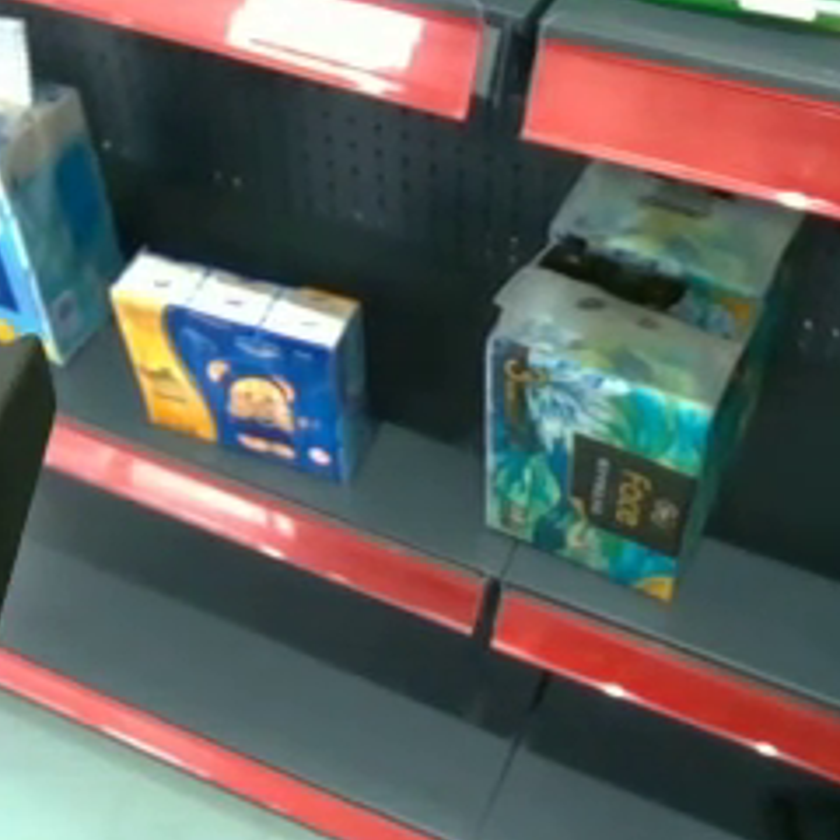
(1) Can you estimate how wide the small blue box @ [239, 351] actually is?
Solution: It's about 16.3 cm across.
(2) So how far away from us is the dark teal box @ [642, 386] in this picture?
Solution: Close to 60.0 cm.
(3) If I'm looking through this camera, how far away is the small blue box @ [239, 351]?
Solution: I'd say 71.6 cm.
